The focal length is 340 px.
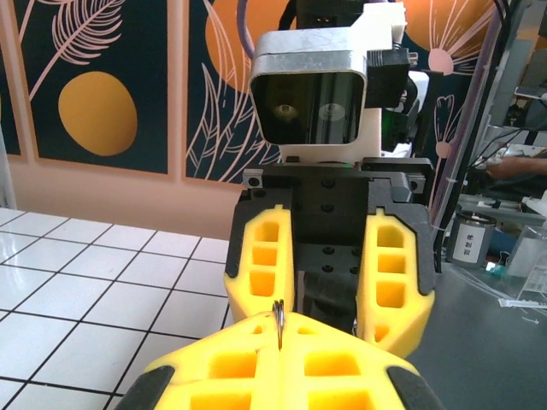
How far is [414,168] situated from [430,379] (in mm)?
405

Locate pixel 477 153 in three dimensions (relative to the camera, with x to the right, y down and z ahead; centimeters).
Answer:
(40.2, -10.5, 65.6)

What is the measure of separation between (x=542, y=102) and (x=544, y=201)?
0.65 meters

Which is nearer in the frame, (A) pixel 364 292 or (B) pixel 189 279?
(A) pixel 364 292

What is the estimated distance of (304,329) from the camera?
0.267ft

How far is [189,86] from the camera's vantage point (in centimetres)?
69.5

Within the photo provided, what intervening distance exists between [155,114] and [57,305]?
16.41 inches

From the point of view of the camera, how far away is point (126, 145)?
2.476 feet

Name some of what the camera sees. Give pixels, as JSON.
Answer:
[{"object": "keyring", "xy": [279, 318]}]

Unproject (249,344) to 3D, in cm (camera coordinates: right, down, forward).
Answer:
(-0.5, 3.0, 7.3)

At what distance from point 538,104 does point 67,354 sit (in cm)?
87.0

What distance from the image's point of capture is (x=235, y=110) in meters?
0.70

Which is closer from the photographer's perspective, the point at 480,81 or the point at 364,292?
the point at 364,292

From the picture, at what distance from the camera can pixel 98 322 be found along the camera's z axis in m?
0.48

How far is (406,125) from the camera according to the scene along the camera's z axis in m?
0.27

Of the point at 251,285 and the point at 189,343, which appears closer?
the point at 251,285

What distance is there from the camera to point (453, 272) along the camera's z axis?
2.363ft

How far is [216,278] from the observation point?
61.3 centimetres
